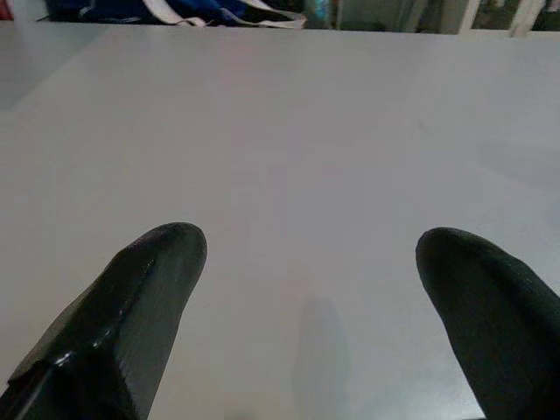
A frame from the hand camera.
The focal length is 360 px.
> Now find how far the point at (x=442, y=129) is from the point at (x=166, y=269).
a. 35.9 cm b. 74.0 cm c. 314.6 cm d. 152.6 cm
a
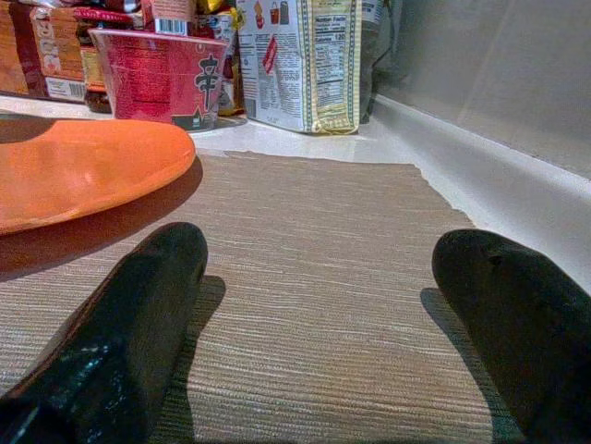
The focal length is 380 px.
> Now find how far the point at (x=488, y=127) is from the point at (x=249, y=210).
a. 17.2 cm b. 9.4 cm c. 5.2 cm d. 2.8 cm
a
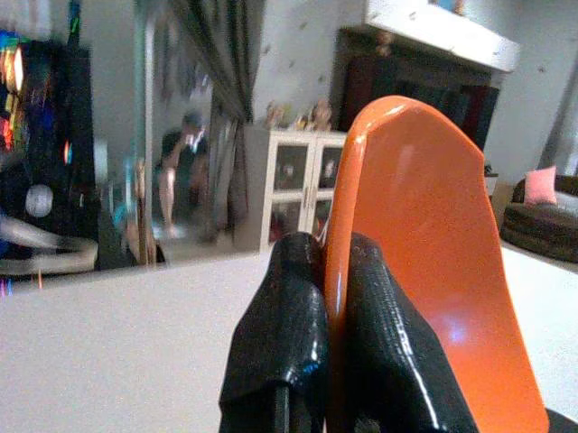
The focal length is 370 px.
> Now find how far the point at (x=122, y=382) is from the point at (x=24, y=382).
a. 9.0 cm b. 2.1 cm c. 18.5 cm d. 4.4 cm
a
